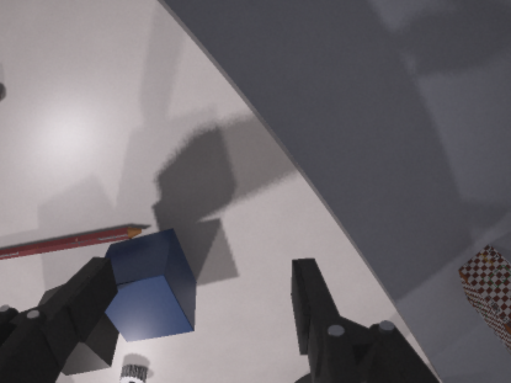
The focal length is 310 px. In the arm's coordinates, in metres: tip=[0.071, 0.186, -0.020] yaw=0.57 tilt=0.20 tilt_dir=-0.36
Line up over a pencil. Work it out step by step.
Pencil: at (62, 244)
Going straight down, the gripper lands at: (201, 224)
Gap right in the picture ≈ -0.085 m
Gap up in the picture ≈ -0.003 m
Picture right, in the arm's axes = (cos(yaw), sin(yaw)) = (cos(0.57), sin(0.57)) = (0.842, 0.540)
Picture up, in the arm's axes = (-sin(yaw), cos(yaw)) = (-0.540, 0.842)
Move = gap right × picture right + gap up × picture up = -0.085 × (0.842, 0.540) + (-0.003) × (-0.540, 0.842) = (-0.070, -0.048) m
New position = tip + move = (0.071, 0.186) + (-0.070, -0.048) = (0.001, 0.138) m
Length of the move = √((-0.070)² + (-0.048)²) = 0.085 m
Lined up before the move (within 0.02 m)? 0.085 ≥ 0.02, so no
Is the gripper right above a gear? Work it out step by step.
Gear: at (133, 377)
Going straight down, the gripper lands at: (201, 224)
Gap right in the picture ≈ -0.074 m
Gap up in the picture ≈ -0.133 m
Picture right, in the arm's axes = (cos(yaw), sin(yaw)) = (cos(0.57), sin(0.57)) = (0.842, 0.540)
Picture up, in the arm's axes = (-sin(yaw), cos(yaw)) = (-0.540, 0.842)
Move = gap right × picture right + gap up × picture up = -0.074 × (0.842, 0.540) + (-0.133) × (-0.540, 0.842) = (0.010, -0.152) m
New position = tip + move = (0.071, 0.186) + (0.010, -0.152) = (0.081, 0.034) m
Length of the move = √(0.010² + (-0.152)²) = 0.152 m
Lined up (within 0.02 m)? 0.152 ≥ 0.02, so no
